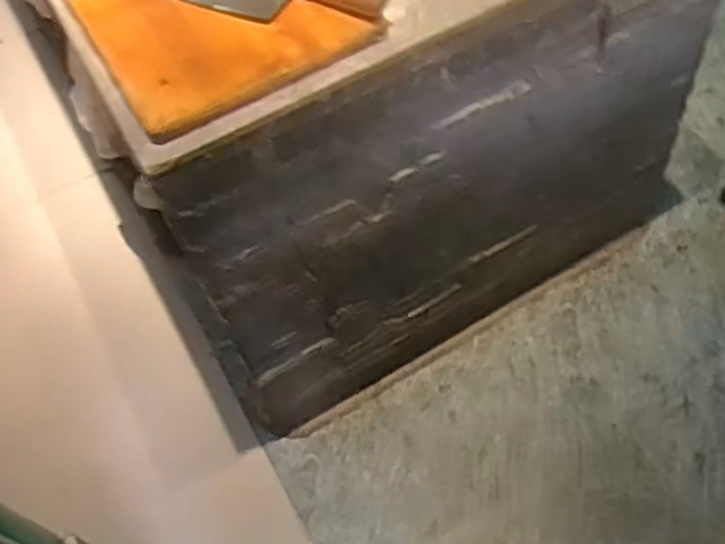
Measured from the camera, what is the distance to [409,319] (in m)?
1.518

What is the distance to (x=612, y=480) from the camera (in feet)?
4.746

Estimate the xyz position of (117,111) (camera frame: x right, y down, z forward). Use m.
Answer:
(-0.290, -0.191, 0.990)

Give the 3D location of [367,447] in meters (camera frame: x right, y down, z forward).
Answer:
(0.010, 0.337, 1.543)

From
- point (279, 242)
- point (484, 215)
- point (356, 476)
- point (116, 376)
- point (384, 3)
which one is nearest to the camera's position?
point (384, 3)

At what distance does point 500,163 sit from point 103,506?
941 millimetres

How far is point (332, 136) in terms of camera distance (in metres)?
1.052

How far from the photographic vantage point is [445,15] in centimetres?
100.2

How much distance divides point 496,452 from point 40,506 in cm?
83.6

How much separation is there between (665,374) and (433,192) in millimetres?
656

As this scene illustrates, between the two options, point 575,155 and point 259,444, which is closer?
point 575,155

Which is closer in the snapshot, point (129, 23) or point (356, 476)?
point (129, 23)

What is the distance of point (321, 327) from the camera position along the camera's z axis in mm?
1369

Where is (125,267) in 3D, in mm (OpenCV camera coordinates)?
(-530, -10, 1859)

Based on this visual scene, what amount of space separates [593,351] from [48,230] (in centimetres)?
128.5

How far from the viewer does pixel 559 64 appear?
1157mm

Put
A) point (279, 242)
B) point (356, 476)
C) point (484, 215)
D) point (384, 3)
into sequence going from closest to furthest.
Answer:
1. point (384, 3)
2. point (279, 242)
3. point (484, 215)
4. point (356, 476)

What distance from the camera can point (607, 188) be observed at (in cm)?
153.6

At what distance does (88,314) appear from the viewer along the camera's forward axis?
5.966ft

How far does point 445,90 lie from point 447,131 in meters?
0.078

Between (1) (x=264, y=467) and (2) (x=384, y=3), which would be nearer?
(2) (x=384, y=3)

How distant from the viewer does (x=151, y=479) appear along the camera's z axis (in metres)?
1.547

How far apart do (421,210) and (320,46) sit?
1.131 feet
